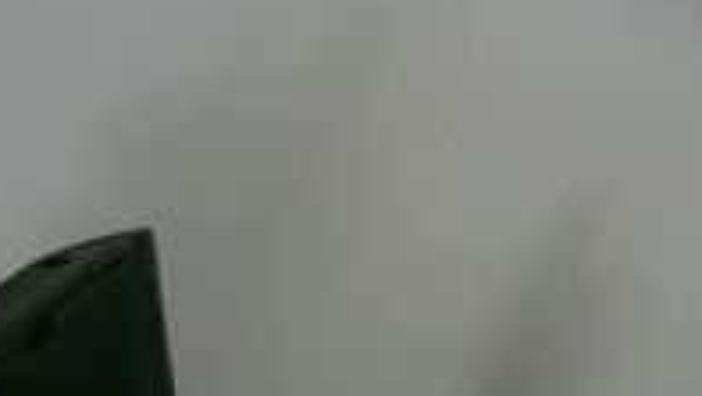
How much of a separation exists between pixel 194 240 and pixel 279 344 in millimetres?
33

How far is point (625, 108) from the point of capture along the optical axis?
206 millimetres

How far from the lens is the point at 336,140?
0.203 metres

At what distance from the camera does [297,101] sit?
20.8cm

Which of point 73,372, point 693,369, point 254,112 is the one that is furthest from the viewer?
point 254,112

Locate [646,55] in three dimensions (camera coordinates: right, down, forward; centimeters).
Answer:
(8.4, -4.1, 21.3)

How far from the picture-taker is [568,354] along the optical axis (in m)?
0.181

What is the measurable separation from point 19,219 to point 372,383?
9.2cm

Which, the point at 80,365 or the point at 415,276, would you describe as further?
the point at 415,276

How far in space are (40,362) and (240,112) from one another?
140 millimetres

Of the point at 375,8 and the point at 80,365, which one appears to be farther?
the point at 375,8

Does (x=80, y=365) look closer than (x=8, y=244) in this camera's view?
Yes

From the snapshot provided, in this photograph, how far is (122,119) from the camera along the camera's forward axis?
0.677 ft

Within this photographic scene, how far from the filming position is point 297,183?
7.84 inches

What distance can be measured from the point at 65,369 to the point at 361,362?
0.113 meters

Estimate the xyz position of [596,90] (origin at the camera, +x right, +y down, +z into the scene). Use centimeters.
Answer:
(6.8, -3.0, 20.8)

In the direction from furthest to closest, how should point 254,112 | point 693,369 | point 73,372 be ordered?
point 254,112
point 693,369
point 73,372

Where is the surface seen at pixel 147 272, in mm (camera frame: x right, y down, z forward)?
(-21, 8, 87)

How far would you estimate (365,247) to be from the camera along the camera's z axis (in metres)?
0.192

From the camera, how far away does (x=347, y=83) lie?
21.0 centimetres

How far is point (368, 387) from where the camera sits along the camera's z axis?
17.9 centimetres

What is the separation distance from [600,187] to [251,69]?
97 millimetres
